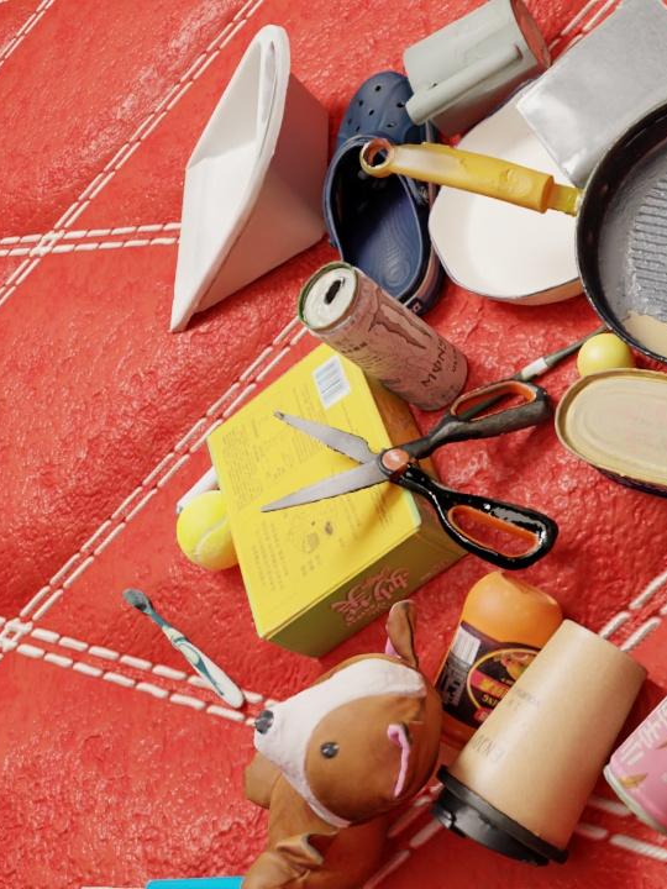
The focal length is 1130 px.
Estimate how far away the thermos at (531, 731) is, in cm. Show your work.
Edges: (583, 627), (487, 847)
Physical span across the line of sight ~ 14.7 cm
Span in pixels = sqrt((583 - 487)**2 + (847 - 627)**2) = 240 px
Depth = focal length * physical span / span in pixels = 1130 * 14.7 / 240 = 69.2 cm
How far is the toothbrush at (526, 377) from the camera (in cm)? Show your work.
Edges: (463, 419), (605, 325)
Physical span across the line of sight ~ 12.8 cm
Span in pixels = sqrt((605 - 463)**2 + (419 - 325)**2) = 170 px
Depth = focal length * physical span / span in pixels = 1130 * 12.8 / 170 = 85.1 cm
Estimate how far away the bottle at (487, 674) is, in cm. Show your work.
Edges: (562, 609), (441, 763)
Physical span across the line of sight ~ 13.0 cm
Span in pixels = sqrt((562 - 441)**2 + (763 - 609)**2) = 196 px
Depth = focal length * physical span / span in pixels = 1130 * 13.0 / 196 = 74.9 cm
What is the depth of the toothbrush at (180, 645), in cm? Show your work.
Edges: (126, 589), (243, 706)
Physical span across the line of sight ~ 13.9 cm
Span in pixels = sqrt((243 - 126)**2 + (706 - 589)**2) = 165 px
Depth = focal length * physical span / span in pixels = 1130 * 13.9 / 165 = 95.2 cm
